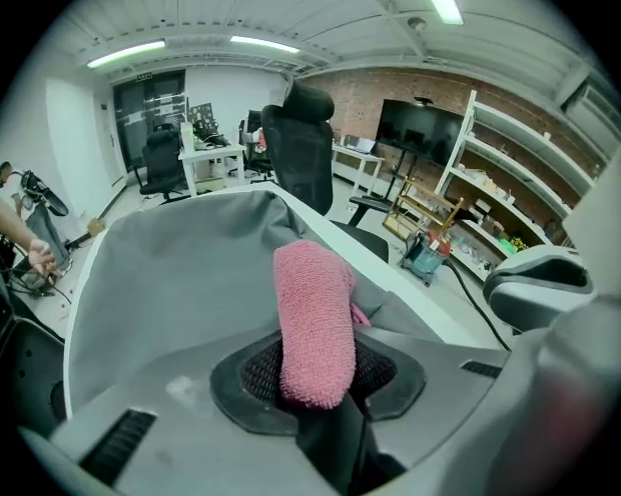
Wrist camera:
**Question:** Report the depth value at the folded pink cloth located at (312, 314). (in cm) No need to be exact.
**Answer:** 8 cm

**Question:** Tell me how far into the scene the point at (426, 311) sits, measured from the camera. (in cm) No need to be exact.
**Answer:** 20 cm

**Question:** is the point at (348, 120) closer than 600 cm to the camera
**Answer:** yep

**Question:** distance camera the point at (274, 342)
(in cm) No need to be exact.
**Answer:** 7 cm

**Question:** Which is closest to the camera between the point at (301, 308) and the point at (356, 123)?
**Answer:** the point at (301, 308)

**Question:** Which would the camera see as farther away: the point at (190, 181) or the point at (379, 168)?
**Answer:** the point at (379, 168)

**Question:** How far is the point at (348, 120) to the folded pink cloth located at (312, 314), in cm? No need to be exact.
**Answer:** 384 cm

